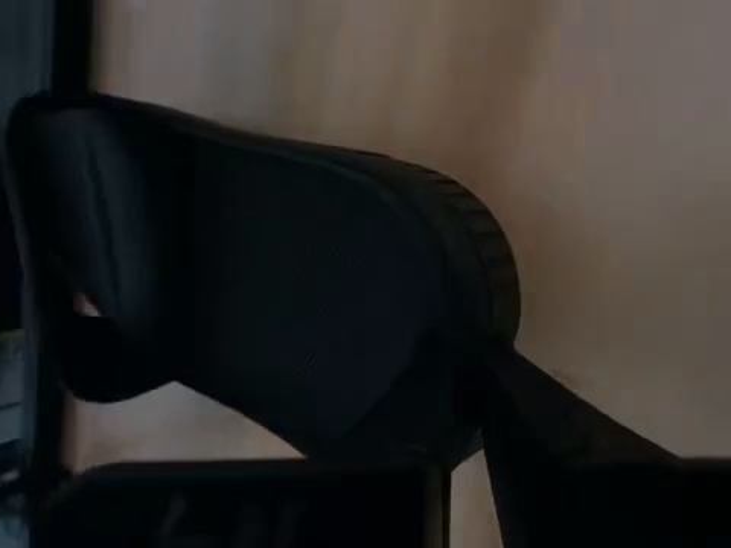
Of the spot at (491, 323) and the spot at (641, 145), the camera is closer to the spot at (491, 323).
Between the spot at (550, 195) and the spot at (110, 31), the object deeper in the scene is the spot at (110, 31).
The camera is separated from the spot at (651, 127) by 132 mm.
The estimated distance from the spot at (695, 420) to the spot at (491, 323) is 77 mm.
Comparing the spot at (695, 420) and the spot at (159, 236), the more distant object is the spot at (159, 236).
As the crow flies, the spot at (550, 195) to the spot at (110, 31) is 271 mm.
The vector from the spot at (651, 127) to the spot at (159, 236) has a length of 158 mm.
